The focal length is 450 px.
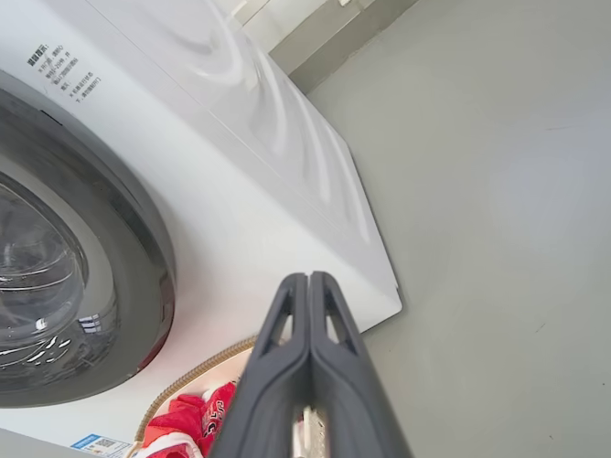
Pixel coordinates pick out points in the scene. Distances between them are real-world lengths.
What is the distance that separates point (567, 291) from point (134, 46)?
1.724ft

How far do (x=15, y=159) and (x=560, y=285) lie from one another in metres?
0.575

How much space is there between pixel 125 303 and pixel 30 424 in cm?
39.4

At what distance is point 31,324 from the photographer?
1.821 ft

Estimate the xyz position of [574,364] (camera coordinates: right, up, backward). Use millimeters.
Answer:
(281, -142, -470)

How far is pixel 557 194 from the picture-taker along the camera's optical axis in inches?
23.76

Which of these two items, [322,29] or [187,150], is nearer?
[187,150]

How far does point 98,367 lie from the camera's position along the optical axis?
54.9cm

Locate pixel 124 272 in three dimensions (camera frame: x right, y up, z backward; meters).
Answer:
(-0.187, -0.045, -0.454)

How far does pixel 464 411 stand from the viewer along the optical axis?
1.691 ft

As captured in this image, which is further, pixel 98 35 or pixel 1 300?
pixel 1 300

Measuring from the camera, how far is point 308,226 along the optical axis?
506 millimetres

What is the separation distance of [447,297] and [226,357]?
31.6cm

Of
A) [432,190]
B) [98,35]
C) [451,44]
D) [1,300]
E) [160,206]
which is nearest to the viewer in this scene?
[98,35]

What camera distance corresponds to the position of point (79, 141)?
14.56 inches

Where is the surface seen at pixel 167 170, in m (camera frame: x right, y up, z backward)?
(-0.133, 0.056, -0.427)

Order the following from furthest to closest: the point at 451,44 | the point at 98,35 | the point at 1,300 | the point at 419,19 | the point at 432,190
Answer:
the point at 419,19, the point at 451,44, the point at 432,190, the point at 1,300, the point at 98,35

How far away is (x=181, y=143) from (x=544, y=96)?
585 mm

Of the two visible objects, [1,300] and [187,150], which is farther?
[1,300]

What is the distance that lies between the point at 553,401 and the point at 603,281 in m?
0.147

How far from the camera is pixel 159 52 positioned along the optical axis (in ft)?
1.457

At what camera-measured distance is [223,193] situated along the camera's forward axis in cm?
45.2

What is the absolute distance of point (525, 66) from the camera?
2.561 ft
